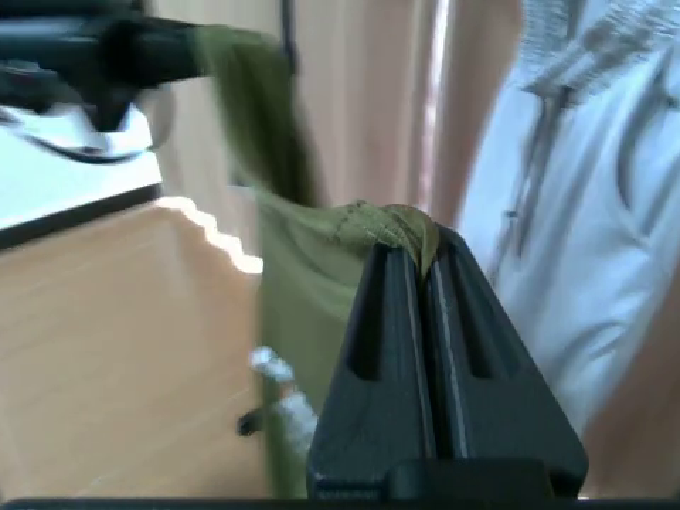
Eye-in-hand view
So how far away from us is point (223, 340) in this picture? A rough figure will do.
1.3 m
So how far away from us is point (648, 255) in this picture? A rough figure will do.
0.3 m
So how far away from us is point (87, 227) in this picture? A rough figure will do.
1.8 m
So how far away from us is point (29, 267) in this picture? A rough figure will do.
1.6 m
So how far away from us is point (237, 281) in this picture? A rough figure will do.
1.5 m
